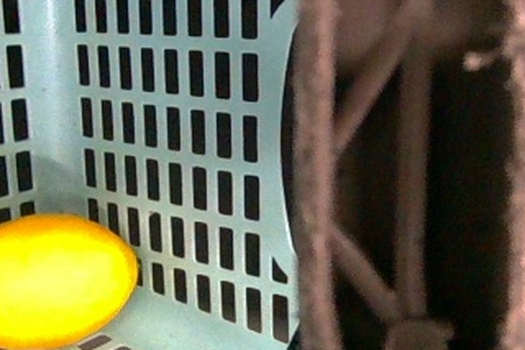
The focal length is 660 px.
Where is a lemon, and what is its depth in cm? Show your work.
Pixel: (36, 281)
Endpoints: (10, 222), (70, 342)
Size in pixels = √((70 − 10)² + (342 − 222)²) = 134 px
Physical size ≈ 6.3 cm
Depth = focal length × physical size ÷ size in pixels = 660 × 6.3 ÷ 134 = 31.0 cm
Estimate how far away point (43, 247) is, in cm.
30.2
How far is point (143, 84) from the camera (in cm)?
30.9
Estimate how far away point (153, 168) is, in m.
0.315
